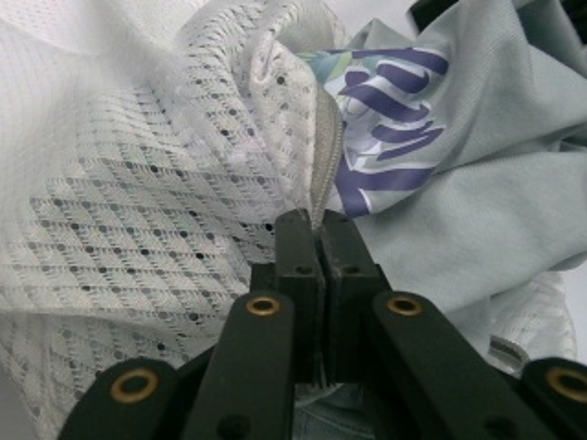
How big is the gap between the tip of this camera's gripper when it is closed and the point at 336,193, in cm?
1.9

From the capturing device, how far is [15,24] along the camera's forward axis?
249mm

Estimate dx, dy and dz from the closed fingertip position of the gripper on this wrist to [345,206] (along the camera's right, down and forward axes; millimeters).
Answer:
(12, -12, 3)

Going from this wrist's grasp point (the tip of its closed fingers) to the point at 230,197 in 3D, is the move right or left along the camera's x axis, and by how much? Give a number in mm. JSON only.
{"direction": "left", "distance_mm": 21}

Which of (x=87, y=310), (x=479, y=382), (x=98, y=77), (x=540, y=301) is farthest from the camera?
(x=98, y=77)

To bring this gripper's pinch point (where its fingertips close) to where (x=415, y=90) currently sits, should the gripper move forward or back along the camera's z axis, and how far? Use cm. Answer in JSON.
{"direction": "forward", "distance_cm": 2.0}

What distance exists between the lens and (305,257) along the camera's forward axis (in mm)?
84

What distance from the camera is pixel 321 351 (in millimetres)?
82

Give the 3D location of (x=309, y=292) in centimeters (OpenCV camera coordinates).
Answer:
(0.3, 1.4, 7.8)

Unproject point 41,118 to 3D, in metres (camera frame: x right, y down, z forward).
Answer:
(-0.134, -0.054, 0.203)

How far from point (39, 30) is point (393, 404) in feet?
0.98

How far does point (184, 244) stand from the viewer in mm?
109

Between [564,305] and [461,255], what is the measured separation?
8.2 centimetres

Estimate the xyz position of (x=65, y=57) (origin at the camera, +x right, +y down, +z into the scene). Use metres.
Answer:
(-0.140, -0.099, 0.234)

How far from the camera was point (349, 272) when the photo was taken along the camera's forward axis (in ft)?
0.26

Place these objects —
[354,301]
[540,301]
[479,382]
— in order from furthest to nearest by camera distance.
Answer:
[540,301] → [354,301] → [479,382]

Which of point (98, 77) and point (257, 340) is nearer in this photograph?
point (257, 340)

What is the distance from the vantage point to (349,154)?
0.13 meters

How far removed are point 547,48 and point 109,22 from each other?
25.2cm

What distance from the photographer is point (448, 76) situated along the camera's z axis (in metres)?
0.14

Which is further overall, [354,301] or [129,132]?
[129,132]

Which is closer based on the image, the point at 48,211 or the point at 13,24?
the point at 48,211

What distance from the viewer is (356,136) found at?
0.13 metres

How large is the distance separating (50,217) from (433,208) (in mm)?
111

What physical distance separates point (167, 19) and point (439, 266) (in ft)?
0.80

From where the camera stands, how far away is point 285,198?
112 millimetres

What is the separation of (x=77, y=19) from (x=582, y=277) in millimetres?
325
